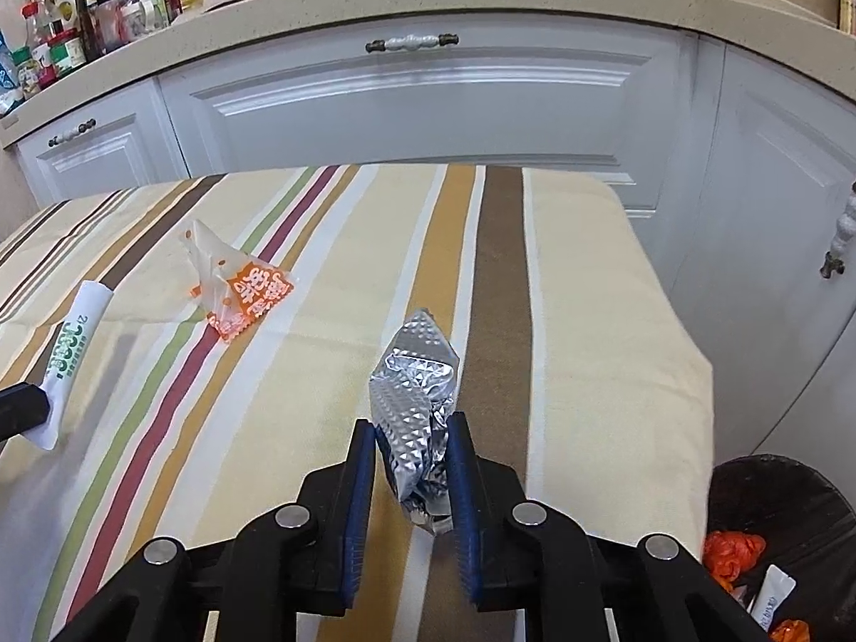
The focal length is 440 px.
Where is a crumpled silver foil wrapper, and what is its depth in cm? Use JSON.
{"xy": [413, 395], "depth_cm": 12.5}
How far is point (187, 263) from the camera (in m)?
0.28
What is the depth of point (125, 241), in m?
0.33
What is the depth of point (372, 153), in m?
0.60
